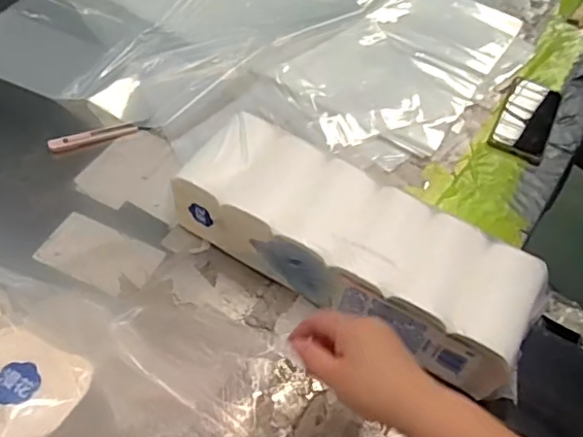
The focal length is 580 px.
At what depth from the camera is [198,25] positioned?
2.888 ft

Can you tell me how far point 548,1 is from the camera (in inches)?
40.74

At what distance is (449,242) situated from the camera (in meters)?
0.60

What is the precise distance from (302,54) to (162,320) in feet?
1.52

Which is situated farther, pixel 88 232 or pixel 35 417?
pixel 88 232

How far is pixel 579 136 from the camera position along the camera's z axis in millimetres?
842

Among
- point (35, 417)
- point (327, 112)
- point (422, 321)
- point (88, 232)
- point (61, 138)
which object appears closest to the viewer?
point (35, 417)

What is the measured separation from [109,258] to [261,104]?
303 millimetres

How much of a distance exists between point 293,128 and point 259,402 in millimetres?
383

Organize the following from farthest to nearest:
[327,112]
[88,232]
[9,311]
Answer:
[327,112] → [88,232] → [9,311]

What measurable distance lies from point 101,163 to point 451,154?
0.46m

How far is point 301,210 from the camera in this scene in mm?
600

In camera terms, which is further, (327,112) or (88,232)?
(327,112)

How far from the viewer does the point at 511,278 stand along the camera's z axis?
0.58 metres

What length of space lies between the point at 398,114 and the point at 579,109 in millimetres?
292

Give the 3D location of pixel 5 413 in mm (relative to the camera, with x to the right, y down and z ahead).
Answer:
(-203, 139, 412)

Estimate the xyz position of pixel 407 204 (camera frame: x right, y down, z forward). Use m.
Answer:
(0.124, -0.015, 0.621)

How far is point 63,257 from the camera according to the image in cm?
64.4

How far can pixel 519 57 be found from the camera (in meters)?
0.93

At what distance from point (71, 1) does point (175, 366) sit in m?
0.65

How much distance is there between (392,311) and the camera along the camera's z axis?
0.57m

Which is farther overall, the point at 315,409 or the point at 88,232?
the point at 88,232

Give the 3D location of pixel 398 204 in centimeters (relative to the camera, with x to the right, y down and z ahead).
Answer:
(11.4, -1.5, 61.9)
